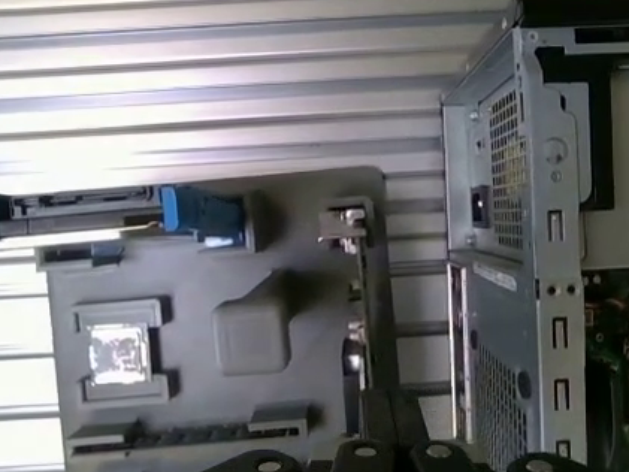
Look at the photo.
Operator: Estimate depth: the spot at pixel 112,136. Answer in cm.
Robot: 38 centimeters
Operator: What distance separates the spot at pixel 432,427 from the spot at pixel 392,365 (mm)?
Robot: 50 millimeters
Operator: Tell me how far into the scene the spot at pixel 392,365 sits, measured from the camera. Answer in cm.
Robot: 37 centimeters
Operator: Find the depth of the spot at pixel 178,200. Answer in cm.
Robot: 22 centimeters
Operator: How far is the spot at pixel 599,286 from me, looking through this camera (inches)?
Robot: 14 inches
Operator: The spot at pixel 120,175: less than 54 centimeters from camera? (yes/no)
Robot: yes
